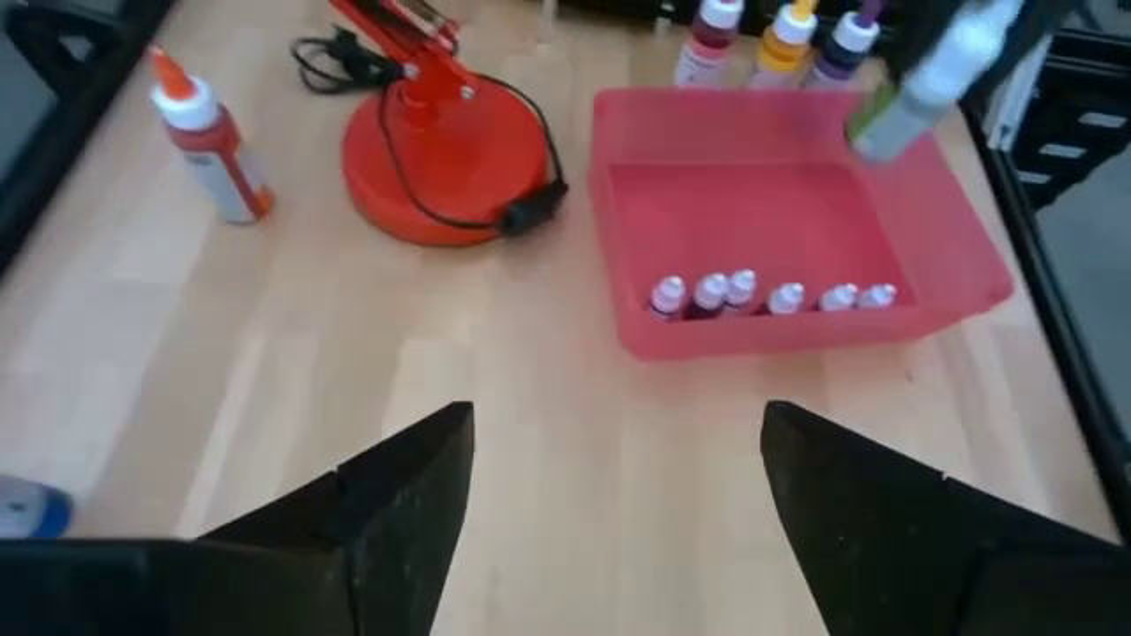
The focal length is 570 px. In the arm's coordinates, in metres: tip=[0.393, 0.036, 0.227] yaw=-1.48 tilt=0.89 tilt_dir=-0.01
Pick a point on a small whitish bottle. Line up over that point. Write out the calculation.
Small whitish bottle: pixel (877, 297)
Going straight down, the gripper lands at: (538, 575)
Error right in the picture ≈ 0.216 m
Error up in the picture ≈ 0.164 m
Picture right, in the arm's axes = (cos(yaw), sin(yaw)) = (cos(-1.48), sin(-1.48)) = (0.091, -0.996)
Picture up, in the arm's axes = (-sin(yaw), cos(yaw)) = (0.996, 0.091)
Move = error right × picture right + error up × picture up = 0.216 × (0.091, -0.996) + 0.164 × (0.996, 0.091) = (0.183, -0.200) m
New position = tip + move = (0.393, 0.036) + (0.183, -0.200) = (0.576, -0.164) m
Distance to move = √(0.183² + (-0.200)²) = 0.271 m
Already lined up (within 0.02 m)? 0.271 ≥ 0.02, so no
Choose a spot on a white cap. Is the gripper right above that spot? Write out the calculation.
White cap: pixel (668, 292)
Going straight down, the gripper lands at: (538, 575)
Error right in the picture ≈ 0.075 m
Error up in the picture ≈ 0.158 m
Picture right, in the arm's axes = (cos(yaw), sin(yaw)) = (cos(-1.48), sin(-1.48)) = (0.091, -0.996)
Picture up, in the arm's axes = (-sin(yaw), cos(yaw)) = (0.996, 0.091)
Move = error right × picture right + error up × picture up = 0.075 × (0.091, -0.996) + 0.158 × (0.996, 0.091) = (0.164, -0.060) m
New position = tip + move = (0.393, 0.036) + (0.164, -0.060) = (0.557, -0.024) m
Distance to move = √(0.164² + (-0.060)²) = 0.175 m
Lined up (within 0.02 m)? 0.175 ≥ 0.02, so no
